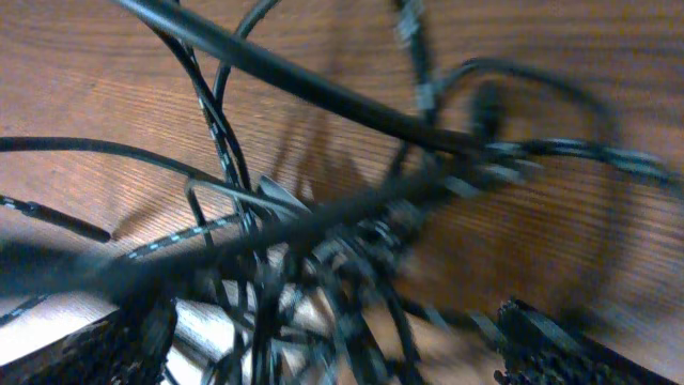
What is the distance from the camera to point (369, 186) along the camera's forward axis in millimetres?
132

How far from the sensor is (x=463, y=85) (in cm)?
11.9

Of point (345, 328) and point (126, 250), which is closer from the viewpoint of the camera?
point (345, 328)

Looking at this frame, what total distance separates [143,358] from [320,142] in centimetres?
9.4

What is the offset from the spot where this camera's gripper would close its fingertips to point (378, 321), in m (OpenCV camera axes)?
(0.014, 0.012, 0.030)

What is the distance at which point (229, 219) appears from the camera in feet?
0.522

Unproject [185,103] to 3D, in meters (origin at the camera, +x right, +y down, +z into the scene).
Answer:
(-0.082, -0.047, 0.181)

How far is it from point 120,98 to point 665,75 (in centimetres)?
25.0

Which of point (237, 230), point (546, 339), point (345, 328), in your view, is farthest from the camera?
point (237, 230)

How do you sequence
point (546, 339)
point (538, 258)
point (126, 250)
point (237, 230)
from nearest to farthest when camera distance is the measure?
1. point (546, 339)
2. point (538, 258)
3. point (237, 230)
4. point (126, 250)

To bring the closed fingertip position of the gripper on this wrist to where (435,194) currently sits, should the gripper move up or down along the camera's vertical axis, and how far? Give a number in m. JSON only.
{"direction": "up", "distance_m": 0.033}

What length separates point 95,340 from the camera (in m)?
0.067

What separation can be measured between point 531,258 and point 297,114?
10.4 centimetres

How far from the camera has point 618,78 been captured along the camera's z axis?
100mm

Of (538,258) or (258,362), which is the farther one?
(258,362)

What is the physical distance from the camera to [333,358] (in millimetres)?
131

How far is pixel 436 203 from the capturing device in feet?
0.393

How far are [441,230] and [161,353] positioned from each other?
0.091m

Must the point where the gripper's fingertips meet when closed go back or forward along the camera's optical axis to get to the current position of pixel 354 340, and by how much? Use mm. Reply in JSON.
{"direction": "forward", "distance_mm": 28}

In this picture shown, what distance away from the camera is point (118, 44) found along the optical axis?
0.211 meters

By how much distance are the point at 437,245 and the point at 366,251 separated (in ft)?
0.084

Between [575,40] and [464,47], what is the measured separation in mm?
33

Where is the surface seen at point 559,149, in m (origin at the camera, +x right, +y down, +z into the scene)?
(0.066, -0.013, 0.105)

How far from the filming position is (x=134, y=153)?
0.640 ft

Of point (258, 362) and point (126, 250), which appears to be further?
point (126, 250)

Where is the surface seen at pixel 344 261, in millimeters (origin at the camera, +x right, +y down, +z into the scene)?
(1, 25, 130)

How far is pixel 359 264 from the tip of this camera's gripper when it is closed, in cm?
3.4
